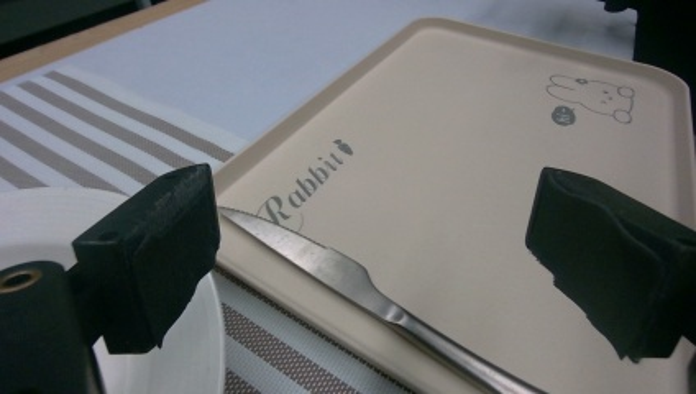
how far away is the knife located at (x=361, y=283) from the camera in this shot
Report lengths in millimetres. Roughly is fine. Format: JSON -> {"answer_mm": 188}
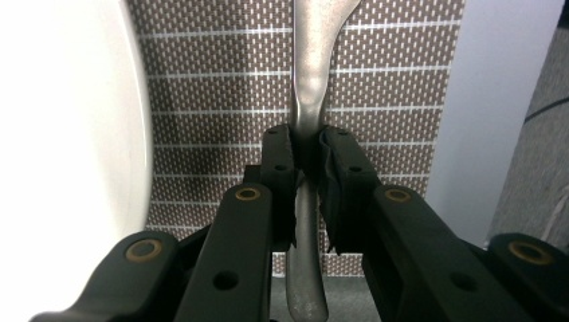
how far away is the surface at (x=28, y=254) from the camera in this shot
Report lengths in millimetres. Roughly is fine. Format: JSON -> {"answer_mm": 120}
